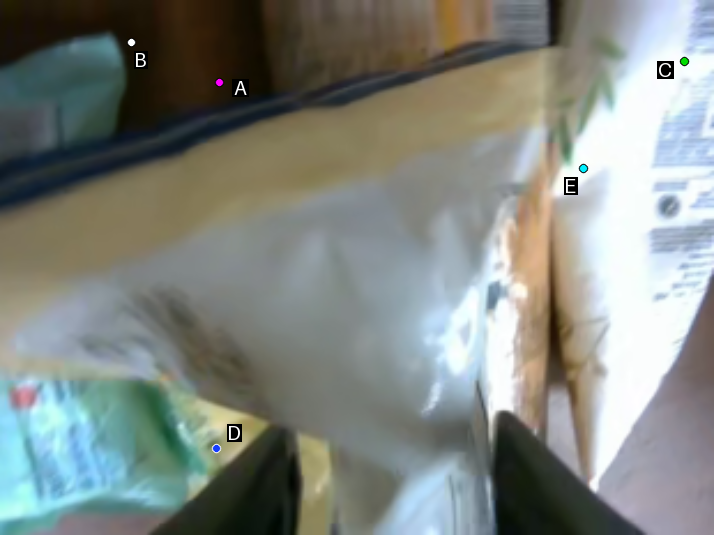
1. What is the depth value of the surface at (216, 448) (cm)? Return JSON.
{"answer_cm": 13.7}
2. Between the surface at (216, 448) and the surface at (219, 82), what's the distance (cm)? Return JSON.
{"answer_cm": 10.5}
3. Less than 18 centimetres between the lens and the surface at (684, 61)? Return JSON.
{"answer": true}
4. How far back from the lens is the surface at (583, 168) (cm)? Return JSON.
{"answer_cm": 15.1}
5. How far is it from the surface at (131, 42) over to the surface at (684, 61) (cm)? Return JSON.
{"answer_cm": 15.7}
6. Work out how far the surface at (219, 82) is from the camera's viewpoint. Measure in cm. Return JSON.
{"answer_cm": 14.6}
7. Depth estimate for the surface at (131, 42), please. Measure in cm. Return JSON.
{"answer_cm": 14.0}
